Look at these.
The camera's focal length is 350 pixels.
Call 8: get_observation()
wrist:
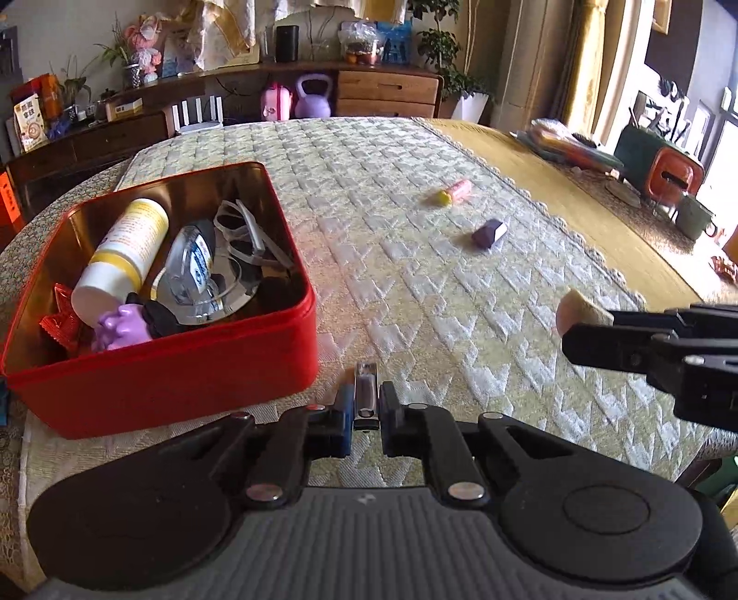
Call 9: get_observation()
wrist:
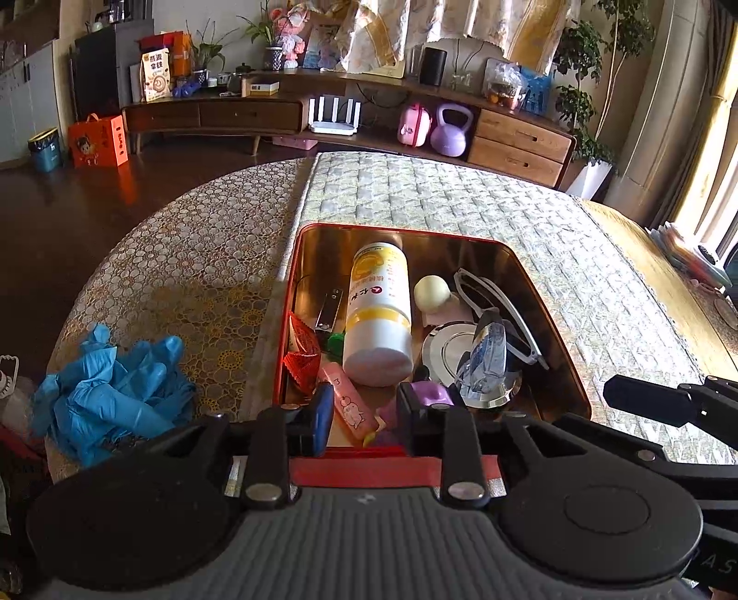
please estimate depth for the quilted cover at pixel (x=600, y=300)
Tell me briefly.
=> The depth is 355 mm.
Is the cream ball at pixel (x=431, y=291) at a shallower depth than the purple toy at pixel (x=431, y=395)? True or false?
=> False.
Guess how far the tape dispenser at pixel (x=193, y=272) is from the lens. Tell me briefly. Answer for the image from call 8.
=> 165 mm or so.
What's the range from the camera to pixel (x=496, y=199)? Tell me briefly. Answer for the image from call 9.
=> Maybe 503 mm.
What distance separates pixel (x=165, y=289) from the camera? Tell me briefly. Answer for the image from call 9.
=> It's about 285 mm away.
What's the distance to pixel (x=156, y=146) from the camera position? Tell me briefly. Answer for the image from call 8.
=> Pixel (x=156, y=146) sits about 434 mm away.
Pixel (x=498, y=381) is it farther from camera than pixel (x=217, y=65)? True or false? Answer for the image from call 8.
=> False.
